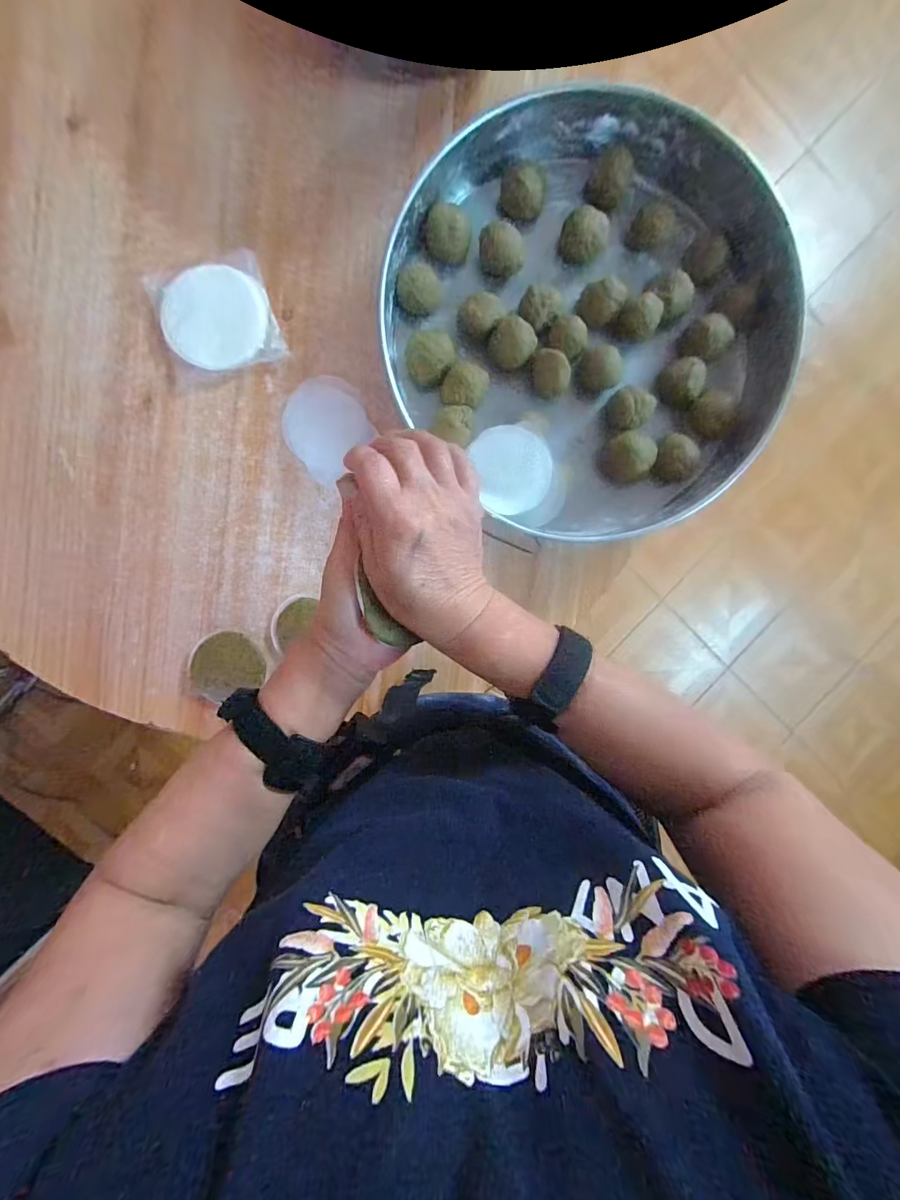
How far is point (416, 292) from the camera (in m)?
0.46
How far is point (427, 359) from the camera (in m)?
0.46
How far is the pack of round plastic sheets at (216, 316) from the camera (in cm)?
47.8
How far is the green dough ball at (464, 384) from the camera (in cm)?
48.4
